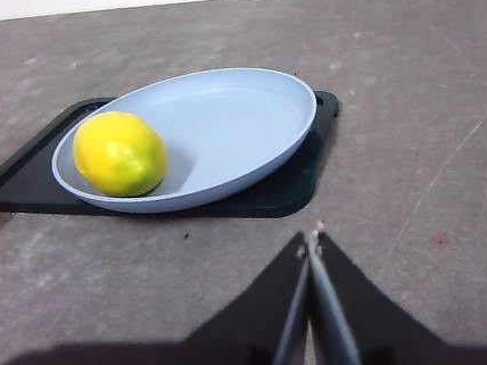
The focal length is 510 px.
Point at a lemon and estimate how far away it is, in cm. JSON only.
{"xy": [121, 154], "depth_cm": 32.8}
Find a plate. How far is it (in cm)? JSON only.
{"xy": [231, 124], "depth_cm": 42.6}
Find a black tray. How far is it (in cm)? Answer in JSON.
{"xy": [22, 187], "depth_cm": 40.5}
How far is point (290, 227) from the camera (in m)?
0.33
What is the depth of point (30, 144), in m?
0.45
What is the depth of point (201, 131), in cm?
42.5
